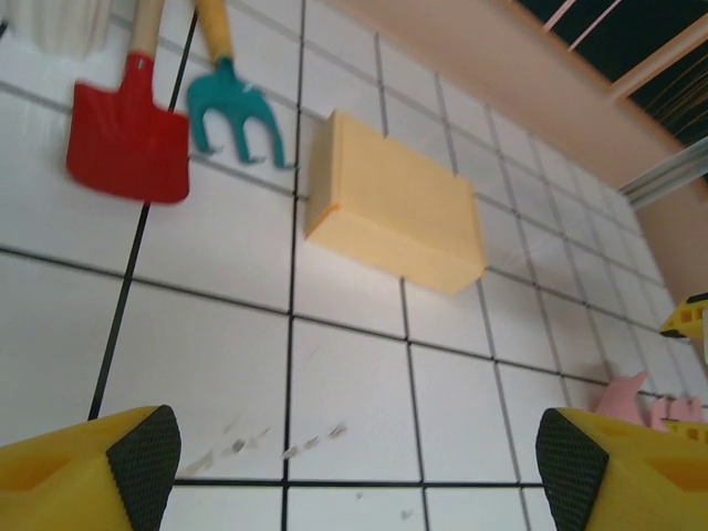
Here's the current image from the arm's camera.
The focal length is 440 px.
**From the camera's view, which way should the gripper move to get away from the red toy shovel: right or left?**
right

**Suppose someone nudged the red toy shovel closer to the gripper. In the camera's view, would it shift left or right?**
right

